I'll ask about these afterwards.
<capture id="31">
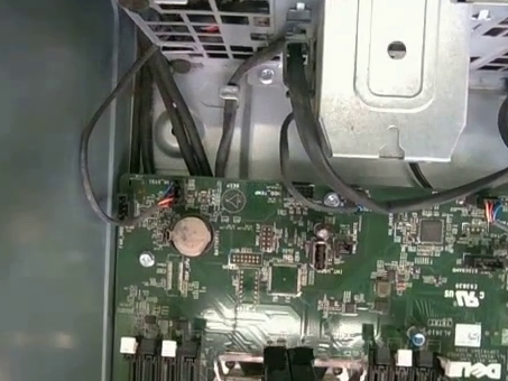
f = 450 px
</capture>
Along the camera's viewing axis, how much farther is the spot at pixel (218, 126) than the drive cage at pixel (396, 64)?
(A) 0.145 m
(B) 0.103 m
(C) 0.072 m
B
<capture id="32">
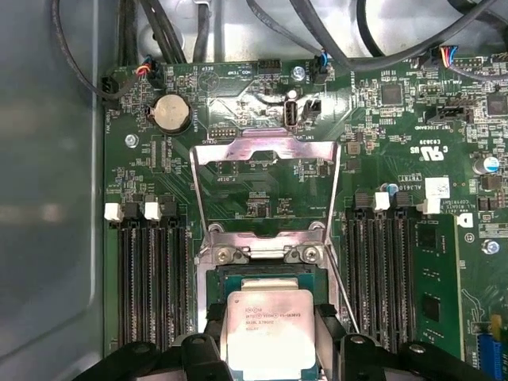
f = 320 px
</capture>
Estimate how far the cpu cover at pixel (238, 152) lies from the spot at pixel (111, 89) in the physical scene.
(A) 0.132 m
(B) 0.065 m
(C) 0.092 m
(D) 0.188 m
C
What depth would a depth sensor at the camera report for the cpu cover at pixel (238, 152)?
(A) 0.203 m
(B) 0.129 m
B
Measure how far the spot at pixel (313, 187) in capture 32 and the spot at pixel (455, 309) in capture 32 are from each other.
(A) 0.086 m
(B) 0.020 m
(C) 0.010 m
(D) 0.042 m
A
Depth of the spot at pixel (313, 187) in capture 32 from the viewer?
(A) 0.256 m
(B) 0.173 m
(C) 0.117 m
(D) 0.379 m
B
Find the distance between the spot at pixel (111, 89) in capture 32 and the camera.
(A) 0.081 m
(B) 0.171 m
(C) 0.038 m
B
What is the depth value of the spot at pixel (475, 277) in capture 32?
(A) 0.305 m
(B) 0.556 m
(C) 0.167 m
C
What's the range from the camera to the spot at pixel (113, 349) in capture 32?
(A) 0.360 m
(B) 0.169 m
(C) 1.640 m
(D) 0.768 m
B
